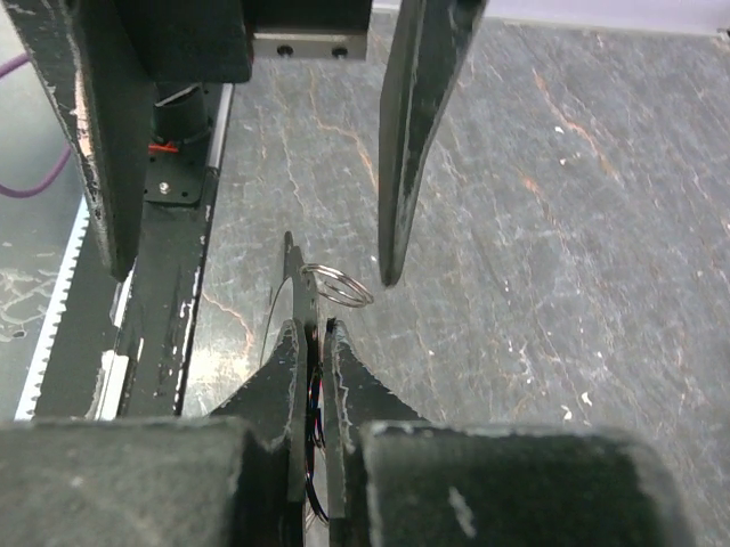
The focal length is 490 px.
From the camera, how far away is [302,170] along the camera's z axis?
52.0 centimetres

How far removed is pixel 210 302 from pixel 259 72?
0.30 metres

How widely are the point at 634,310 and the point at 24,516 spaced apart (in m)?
0.55

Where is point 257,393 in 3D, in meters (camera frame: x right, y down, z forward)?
(-0.020, 0.022, 0.088)

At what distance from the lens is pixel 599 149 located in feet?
1.93

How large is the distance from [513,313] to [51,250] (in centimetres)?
43.9

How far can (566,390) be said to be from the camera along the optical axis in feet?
1.48

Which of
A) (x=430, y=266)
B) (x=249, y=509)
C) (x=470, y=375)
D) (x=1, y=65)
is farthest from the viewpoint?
(x=1, y=65)

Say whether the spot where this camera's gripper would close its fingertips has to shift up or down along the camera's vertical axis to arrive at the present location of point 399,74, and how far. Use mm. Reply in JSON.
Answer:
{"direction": "up", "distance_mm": 73}

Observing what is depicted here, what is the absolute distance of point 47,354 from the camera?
1.297 feet

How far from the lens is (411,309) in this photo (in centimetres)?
46.5

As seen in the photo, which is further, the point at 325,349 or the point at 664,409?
the point at 664,409

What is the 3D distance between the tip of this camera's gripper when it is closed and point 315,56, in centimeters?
10.2

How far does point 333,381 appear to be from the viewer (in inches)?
3.77

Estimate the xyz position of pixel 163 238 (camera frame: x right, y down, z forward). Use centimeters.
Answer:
(-19.3, -3.3, 45.8)

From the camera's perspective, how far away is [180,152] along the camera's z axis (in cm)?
49.4

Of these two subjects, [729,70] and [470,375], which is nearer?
[470,375]

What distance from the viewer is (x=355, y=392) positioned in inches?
3.51

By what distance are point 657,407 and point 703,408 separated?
42mm

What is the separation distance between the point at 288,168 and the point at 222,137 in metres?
0.08

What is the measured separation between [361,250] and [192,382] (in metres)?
0.20

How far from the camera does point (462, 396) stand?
0.43 m

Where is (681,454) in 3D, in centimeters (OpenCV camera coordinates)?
(26.8, 15.4, 44.0)

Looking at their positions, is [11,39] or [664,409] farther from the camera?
[11,39]

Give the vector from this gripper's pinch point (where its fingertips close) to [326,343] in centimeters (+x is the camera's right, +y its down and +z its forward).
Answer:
(0.5, 0.0, -2.8)

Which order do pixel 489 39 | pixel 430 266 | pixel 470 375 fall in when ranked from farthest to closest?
pixel 489 39
pixel 430 266
pixel 470 375

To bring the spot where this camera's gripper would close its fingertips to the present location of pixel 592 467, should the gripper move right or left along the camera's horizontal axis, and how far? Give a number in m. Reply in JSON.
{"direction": "right", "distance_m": 0.029}
